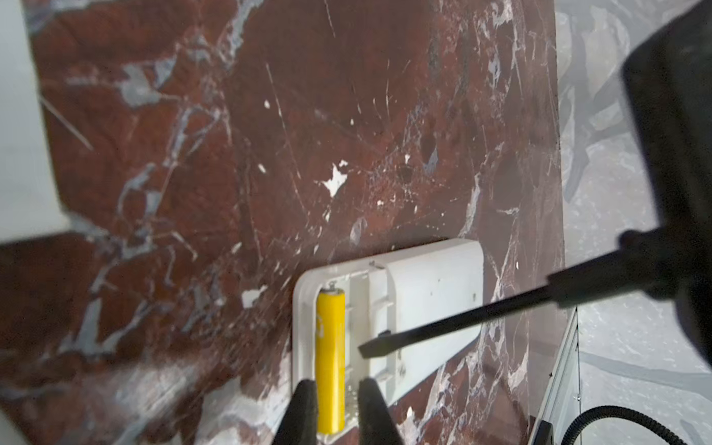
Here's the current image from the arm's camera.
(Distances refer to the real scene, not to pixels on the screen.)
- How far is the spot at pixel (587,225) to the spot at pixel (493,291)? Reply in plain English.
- The spot at pixel (587,225) and the spot at pixel (493,291) sit about 12.8 inches from each other.
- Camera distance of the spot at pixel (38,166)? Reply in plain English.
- The range from the camera to the spot at pixel (38,166) is 2.4 inches.
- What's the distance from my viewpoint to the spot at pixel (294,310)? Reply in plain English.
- The depth at the spot at pixel (294,310) is 4.5 inches.
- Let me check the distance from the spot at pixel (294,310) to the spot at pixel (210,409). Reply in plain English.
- The actual distance between the spot at pixel (294,310) and the spot at pixel (210,409) is close to 1.4 inches.
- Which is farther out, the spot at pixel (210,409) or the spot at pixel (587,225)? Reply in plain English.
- Of the spot at pixel (210,409) and the spot at pixel (587,225), the one sitting further away is the spot at pixel (587,225).
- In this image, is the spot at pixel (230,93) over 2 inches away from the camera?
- Yes.
